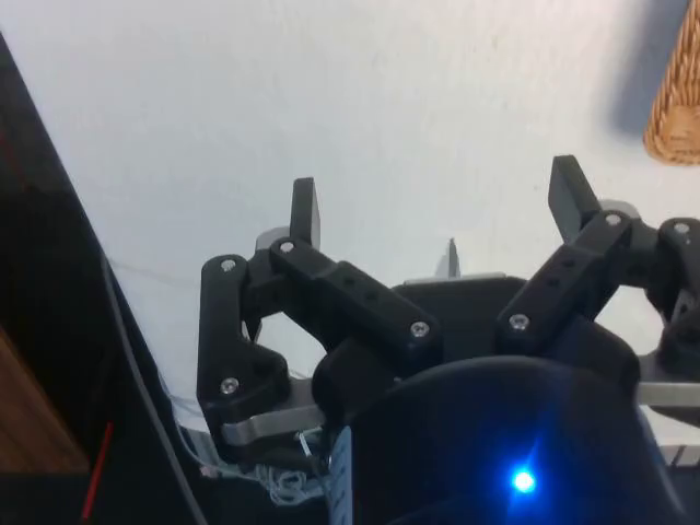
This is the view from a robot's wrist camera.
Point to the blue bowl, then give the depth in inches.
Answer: I can't spot any blue bowl.
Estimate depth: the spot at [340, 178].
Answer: Estimated at 25.7 inches.
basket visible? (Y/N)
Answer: Y
